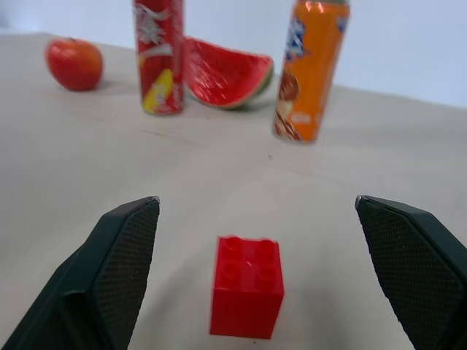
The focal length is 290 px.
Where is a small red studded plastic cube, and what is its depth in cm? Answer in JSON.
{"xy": [246, 286], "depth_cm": 11.6}
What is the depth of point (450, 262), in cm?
6.1
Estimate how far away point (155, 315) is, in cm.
13.9
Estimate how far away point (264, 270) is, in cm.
12.0
